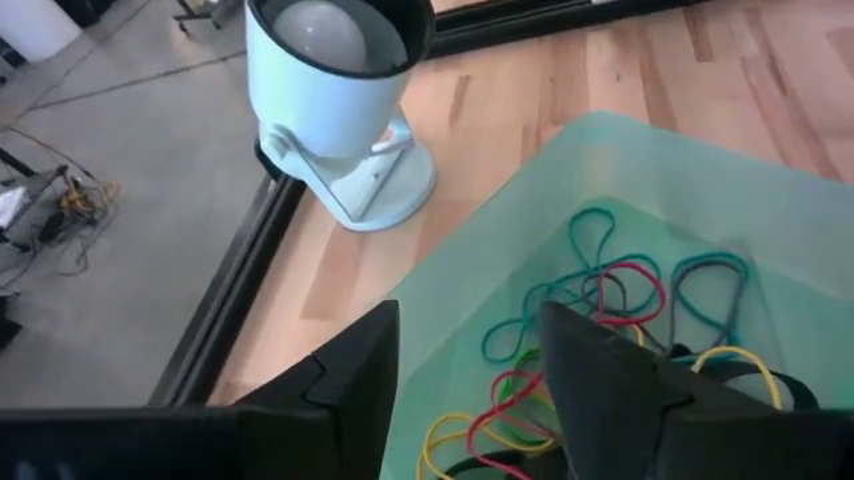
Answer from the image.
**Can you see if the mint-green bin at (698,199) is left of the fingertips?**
no

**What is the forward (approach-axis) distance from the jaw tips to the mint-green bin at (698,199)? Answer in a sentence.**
The fingertips would draw level with the mint-green bin at (698,199) after a forward move of 152 mm.

